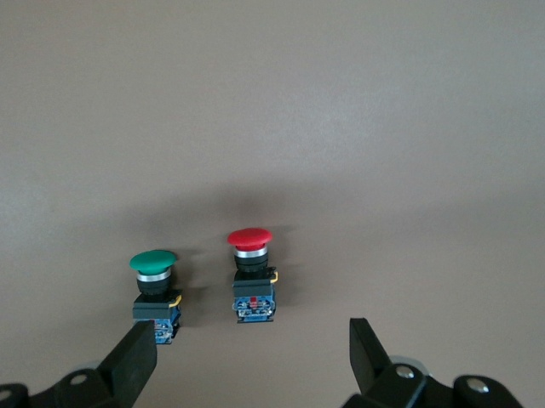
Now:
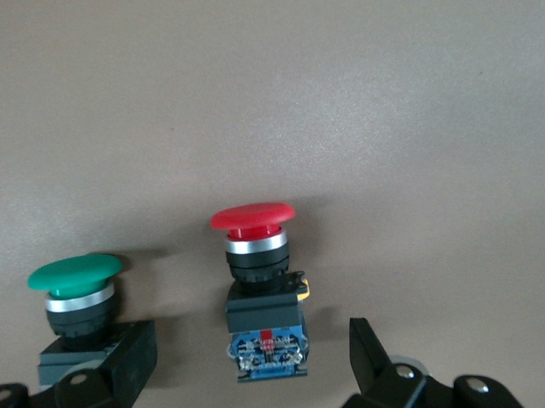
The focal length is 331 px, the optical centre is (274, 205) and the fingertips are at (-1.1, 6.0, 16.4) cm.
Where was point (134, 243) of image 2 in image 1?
[182, 246]
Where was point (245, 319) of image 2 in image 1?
[243, 290]
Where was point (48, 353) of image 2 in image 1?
[137, 302]
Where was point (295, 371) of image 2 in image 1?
[267, 319]
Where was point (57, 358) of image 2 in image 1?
[141, 305]
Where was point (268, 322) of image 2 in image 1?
[254, 293]
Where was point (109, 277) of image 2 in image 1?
[169, 265]
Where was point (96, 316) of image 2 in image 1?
[162, 285]
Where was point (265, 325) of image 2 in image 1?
[253, 294]
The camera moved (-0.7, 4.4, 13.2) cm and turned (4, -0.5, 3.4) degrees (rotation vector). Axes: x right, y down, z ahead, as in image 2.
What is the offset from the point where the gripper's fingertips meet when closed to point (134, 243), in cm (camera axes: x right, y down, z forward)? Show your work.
Match in image 1: (182, 246)
Lens distortion: small
With the camera's turn undone = (182, 246) rotated by (-4, 0.5, -3.4) degrees = (187, 275)
Disparity in x = 187 - 134 = 53 px
Pixels from centre = 187 - 274 = -87 px
Depth = (focal length * move right - pixels from centre * move ahead) / disparity = (331 * (-0.7) - (-87) * 13.2) / 53 = (-231.7 - (-1148.4)) / 53 = 916.7 / 53 = 17.3 cm
Right of the camera = (x - centre x) * depth / focal length = (134 - 274) * 17.3 / 331 = -7.3 cm
Down from the camera = (y - centre y) * depth / focal length = (243 - 205) * 17.3 / 331 = 2.0 cm
From the fingertips = (right, down, depth) - fingertips = (-7.3, 2.0, 17.3) - (-1.1, 6.0, 16.4) = (-6.2, -4.0, 0.9) cm
Would closing now pinch that exact spot? no
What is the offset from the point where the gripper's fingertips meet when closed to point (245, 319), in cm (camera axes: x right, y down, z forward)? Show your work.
Match in image 1: (243, 290)
Lens distortion: small
With the camera's turn undone = (243, 290) rotated by (-4, 0.5, -3.4) degrees = (251, 317)
Disparity in x = 251 - 245 = 6 px, too small to triangulate
Depth by eye ~ 15.1 cm
Right of the camera = (x - centre x) * depth / focal length = (245 - 274) * 15.1 / 331 = -1.3 cm
Down from the camera = (y - centre y) * depth / focal length = (319 - 205) * 15.1 / 331 = 5.2 cm
From the fingertips = (right, down, depth) - fingertips = (-1.3, 5.2, 15.1) - (-1.1, 6.0, 16.4) = (-0.2, -0.8, -1.3) cm
Would closing now pinch that exact spot? yes
